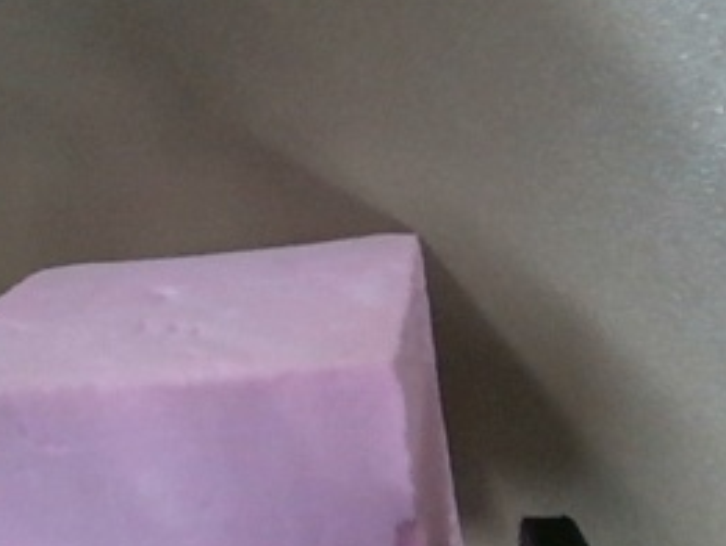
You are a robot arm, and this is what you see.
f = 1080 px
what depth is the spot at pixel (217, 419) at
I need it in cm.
11 cm
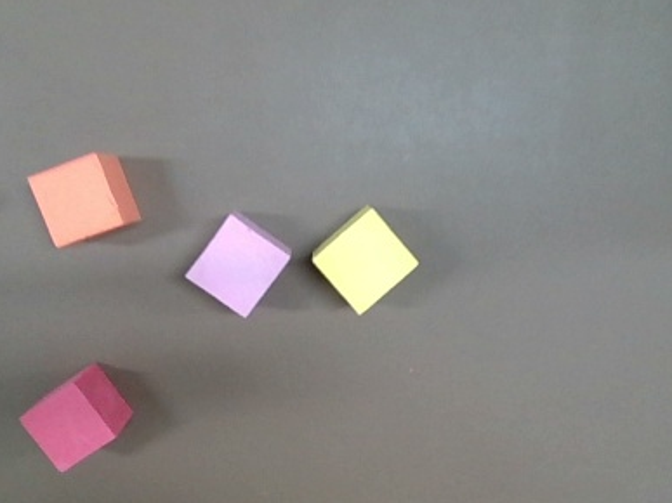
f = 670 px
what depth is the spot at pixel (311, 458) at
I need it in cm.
62 cm
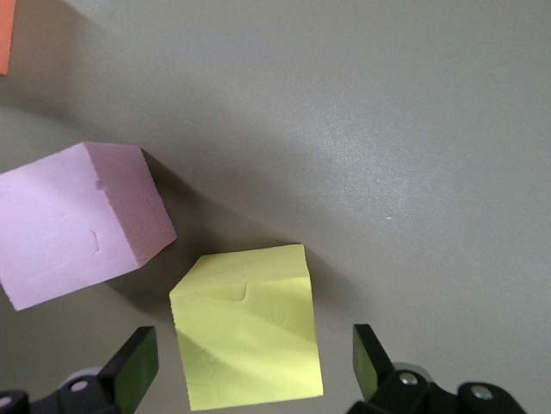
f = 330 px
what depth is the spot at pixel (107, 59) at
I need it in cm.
19 cm
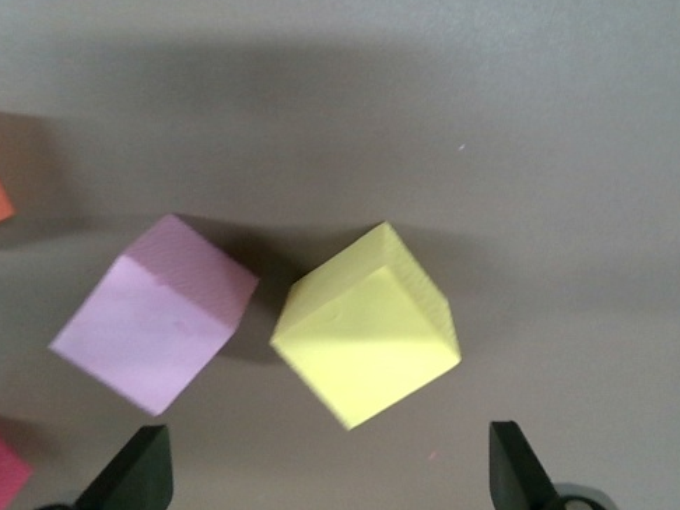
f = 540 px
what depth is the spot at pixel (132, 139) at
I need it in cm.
27 cm
